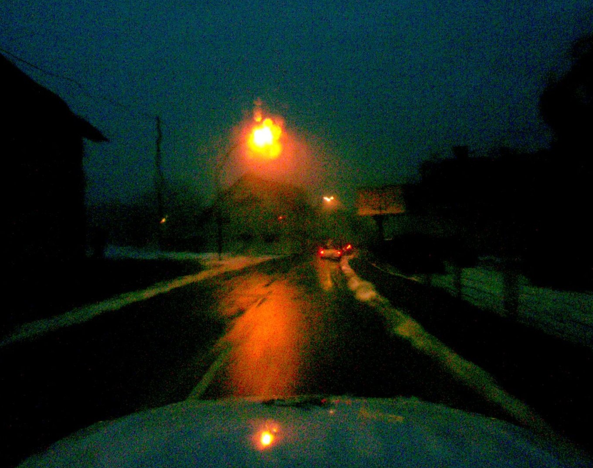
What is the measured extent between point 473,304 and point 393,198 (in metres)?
16.6

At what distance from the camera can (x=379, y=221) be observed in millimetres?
25191

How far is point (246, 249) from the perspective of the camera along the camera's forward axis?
52143mm

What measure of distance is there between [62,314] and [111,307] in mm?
1302

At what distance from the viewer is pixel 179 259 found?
25709 mm

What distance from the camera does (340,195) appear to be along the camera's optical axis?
25.6 metres

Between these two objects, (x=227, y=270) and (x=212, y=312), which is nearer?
(x=212, y=312)

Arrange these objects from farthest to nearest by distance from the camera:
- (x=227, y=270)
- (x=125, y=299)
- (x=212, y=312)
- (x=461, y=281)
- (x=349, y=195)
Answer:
(x=349, y=195) > (x=227, y=270) > (x=125, y=299) > (x=461, y=281) > (x=212, y=312)

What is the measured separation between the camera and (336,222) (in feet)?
83.9

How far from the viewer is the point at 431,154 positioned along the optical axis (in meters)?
24.2

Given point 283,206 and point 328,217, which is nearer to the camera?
point 328,217

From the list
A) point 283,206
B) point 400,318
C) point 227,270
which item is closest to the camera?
point 400,318

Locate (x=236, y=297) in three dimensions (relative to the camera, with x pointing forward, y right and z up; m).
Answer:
(11.10, -1.57, -1.64)

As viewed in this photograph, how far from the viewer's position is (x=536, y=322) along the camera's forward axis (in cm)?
661

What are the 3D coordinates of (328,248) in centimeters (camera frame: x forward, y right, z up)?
(3636, 277, -120)

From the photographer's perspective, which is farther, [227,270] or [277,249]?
[277,249]

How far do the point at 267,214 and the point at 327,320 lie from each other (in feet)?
145

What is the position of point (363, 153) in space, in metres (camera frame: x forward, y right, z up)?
(25.11, 4.00, 4.72)

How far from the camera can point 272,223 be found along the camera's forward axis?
5116 centimetres

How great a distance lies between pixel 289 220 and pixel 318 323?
4363 centimetres

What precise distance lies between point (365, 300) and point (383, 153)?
15.9 m

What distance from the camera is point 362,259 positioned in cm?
2535

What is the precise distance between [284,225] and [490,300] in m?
43.0
